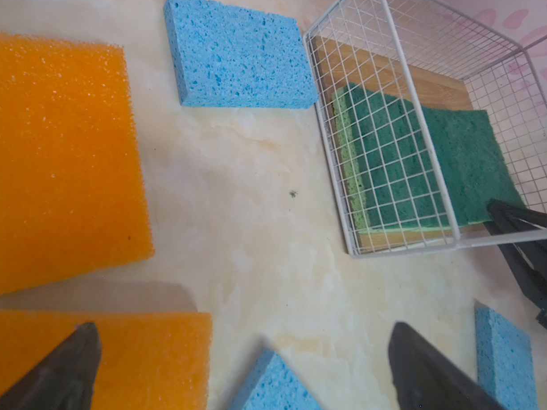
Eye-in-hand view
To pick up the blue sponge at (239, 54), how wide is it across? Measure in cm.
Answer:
Looks like 7.9 centimeters.
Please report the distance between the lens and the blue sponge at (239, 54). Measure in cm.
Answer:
22.5 centimeters or so.
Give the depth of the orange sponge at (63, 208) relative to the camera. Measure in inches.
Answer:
5.4 inches, roughly.
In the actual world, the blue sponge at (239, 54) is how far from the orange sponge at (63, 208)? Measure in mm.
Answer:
The distance is about 153 millimeters.
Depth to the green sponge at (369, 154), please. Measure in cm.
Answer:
About 23.7 centimeters from the camera.
